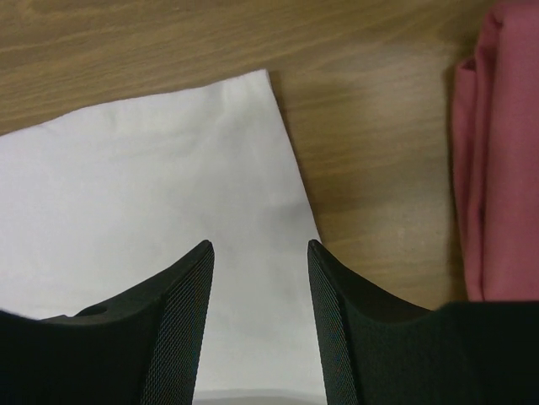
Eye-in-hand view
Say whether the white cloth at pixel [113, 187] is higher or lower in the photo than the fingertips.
higher
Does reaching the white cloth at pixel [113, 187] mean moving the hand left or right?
left
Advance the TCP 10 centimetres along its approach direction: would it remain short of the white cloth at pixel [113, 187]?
no
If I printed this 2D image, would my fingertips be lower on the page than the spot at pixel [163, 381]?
no
